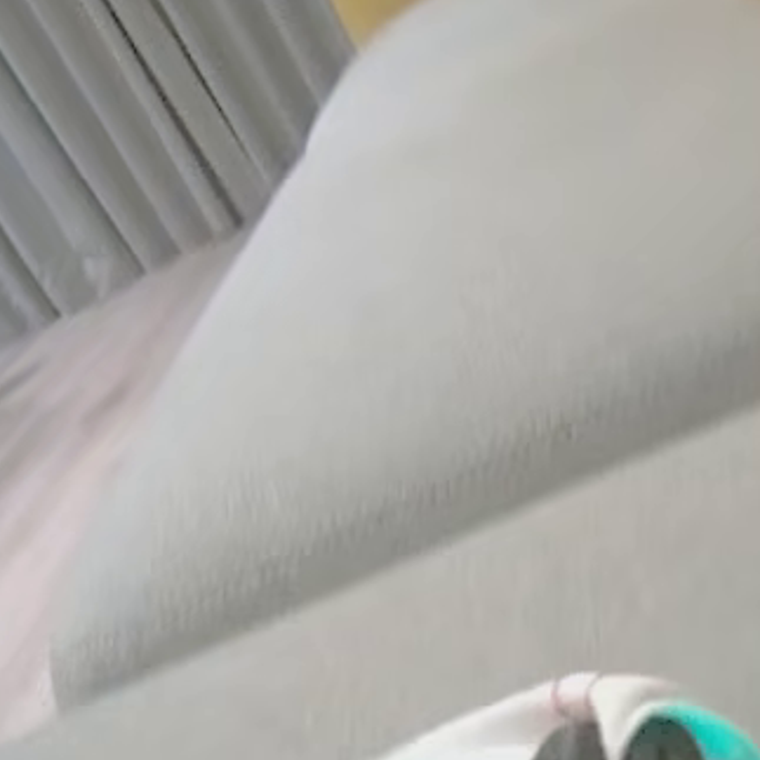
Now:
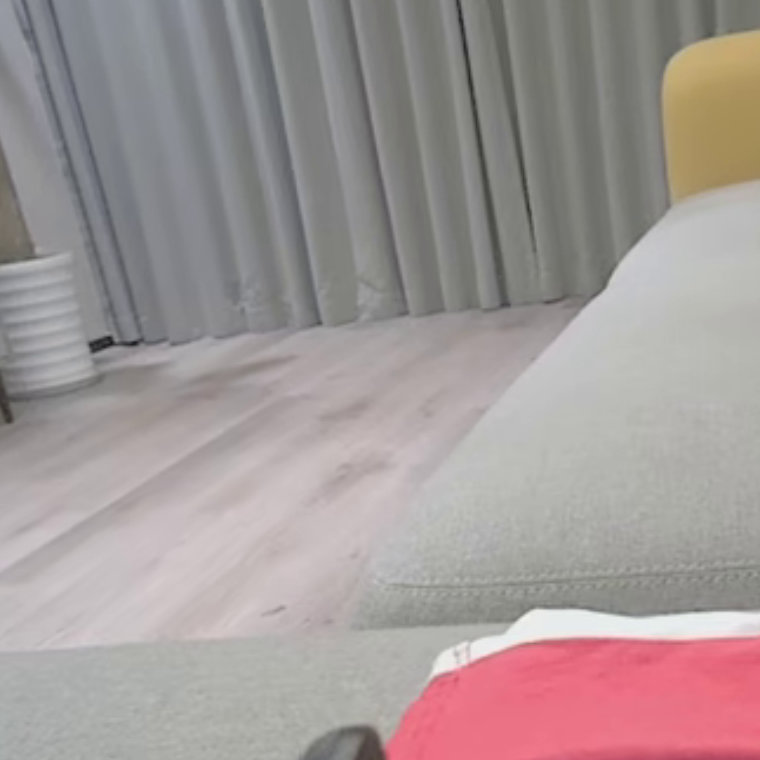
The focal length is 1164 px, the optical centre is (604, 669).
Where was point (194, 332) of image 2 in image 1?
out of view
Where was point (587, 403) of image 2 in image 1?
[258, 325]
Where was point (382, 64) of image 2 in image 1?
[3, 15]
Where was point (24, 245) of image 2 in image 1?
out of view
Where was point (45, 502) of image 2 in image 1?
out of view
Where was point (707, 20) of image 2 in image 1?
out of view
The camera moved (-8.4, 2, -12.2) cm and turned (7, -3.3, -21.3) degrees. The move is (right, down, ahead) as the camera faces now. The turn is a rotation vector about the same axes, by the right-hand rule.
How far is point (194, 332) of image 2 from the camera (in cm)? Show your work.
In image 1: out of view, so can't triangulate
Depth by eye ≈ 397.1 cm
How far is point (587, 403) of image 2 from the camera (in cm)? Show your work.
In image 1: (258, 325)
Lens distortion: small
With the camera's turn undone = (258, 325) rotated by (-7, 3.3, 21.3) degrees = (454, 391)
Disparity in x = 454 − 587 = -133 px
Pixels from centre = 454 − 604 = -150 px
Depth = (focal length × move right − pixels from centre × move ahead) / disparity = (1164 × (-8.4) − (-150) × (-12.2)) / (-133) = (-9777.6 − 1830) / (-133) = -11607.6 / (-133) = 87.3 cm
